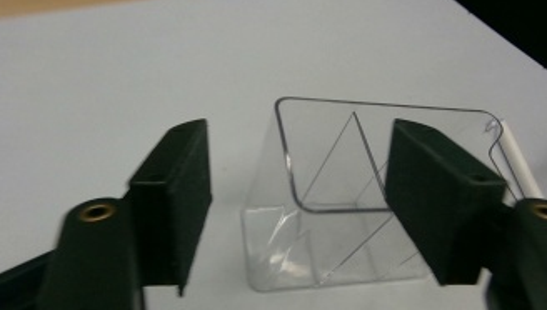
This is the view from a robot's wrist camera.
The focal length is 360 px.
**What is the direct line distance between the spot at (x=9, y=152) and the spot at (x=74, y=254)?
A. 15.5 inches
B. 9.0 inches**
B. 9.0 inches

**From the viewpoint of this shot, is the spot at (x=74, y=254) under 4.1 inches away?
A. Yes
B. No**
A. Yes

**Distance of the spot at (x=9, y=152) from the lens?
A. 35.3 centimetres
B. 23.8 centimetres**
B. 23.8 centimetres

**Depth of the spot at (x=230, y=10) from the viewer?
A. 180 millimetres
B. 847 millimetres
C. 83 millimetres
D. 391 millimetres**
D. 391 millimetres

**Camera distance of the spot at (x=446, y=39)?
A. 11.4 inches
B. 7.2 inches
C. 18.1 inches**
C. 18.1 inches

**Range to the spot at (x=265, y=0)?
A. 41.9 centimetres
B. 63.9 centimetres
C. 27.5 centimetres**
A. 41.9 centimetres

